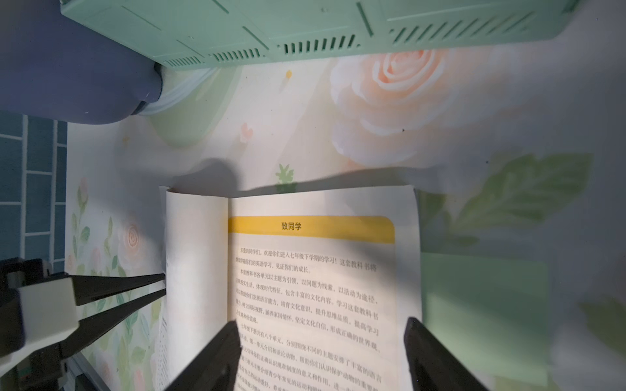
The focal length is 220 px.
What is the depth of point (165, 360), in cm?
26.6
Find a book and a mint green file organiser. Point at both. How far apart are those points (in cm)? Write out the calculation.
Book: pixel (303, 265), depth ≈ 16.5 cm
Mint green file organiser: pixel (192, 34), depth ≈ 16.5 cm
Offset across the image ≈ 18.2 cm
Depth offset = 16.5 - 16.5 = 0.0 cm
Straight-line distance = sqrt(offset across the image^2 + depth offset^2) = sqrt(18.2^2 + 0.0^2) = 18.2 cm
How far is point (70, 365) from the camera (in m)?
0.428
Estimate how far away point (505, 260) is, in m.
0.111
